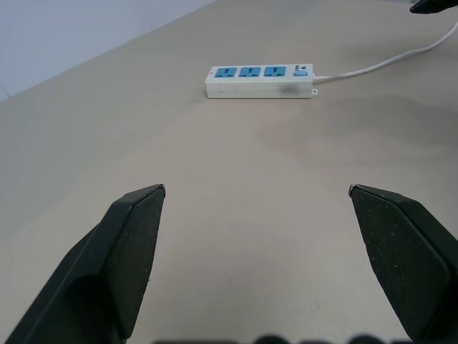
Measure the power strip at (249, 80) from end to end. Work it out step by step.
True size ~ 17.0 cm
Edge pixels: (205, 80), (313, 80)
Apparent size = 313 - 205 = 108 px
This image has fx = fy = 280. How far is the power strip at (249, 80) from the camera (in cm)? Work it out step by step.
Depth = focal length * true size / apparent size = 280 * 17.0 / 108 = 44.1 cm
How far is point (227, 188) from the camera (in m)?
0.33
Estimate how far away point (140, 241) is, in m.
0.08
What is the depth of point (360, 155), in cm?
34.1
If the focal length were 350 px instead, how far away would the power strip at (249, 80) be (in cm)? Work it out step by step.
Depth = focal length * true size / apparent size = 350 * 17.0 / 108 = 55.1 cm
